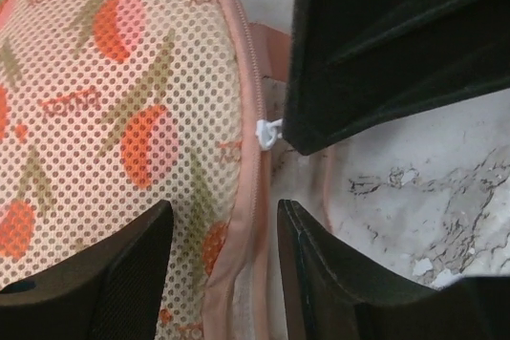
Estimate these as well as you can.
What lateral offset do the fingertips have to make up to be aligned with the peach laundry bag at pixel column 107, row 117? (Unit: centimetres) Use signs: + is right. -4.1
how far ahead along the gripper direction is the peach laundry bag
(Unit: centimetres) 2.4
